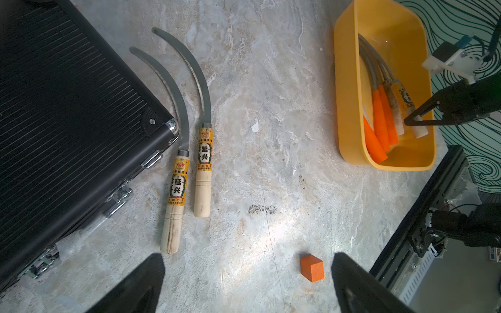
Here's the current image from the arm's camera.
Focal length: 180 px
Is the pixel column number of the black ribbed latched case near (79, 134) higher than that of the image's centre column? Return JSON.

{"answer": "no"}

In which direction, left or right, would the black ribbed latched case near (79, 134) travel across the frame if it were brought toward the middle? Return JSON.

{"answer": "right"}

